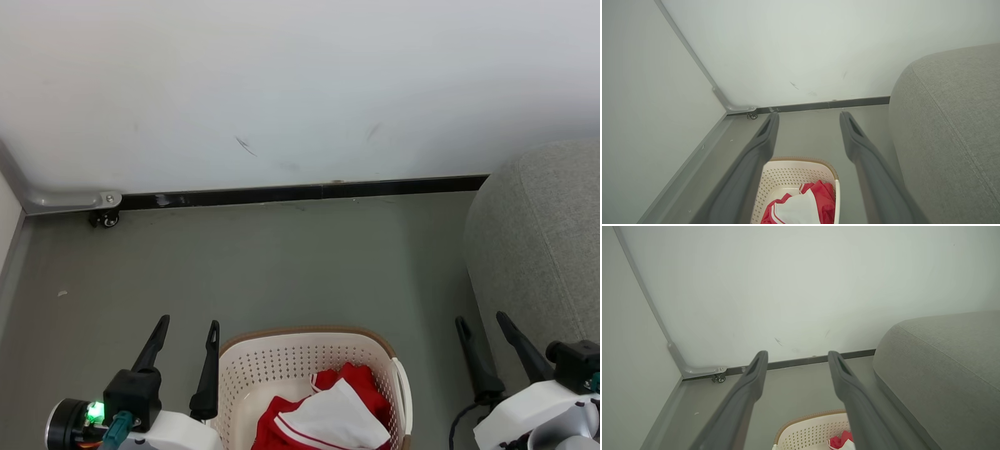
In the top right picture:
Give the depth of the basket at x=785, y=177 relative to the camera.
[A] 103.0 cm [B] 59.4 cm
[B] 59.4 cm
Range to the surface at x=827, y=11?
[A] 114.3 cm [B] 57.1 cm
[B] 57.1 cm
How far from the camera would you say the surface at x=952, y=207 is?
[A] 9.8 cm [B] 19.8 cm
[B] 19.8 cm
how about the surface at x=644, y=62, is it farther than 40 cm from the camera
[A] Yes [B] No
[A] Yes
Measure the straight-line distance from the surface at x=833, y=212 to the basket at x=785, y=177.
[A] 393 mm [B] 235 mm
[B] 235 mm
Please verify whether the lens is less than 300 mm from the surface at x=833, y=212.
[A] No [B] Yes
[A] No
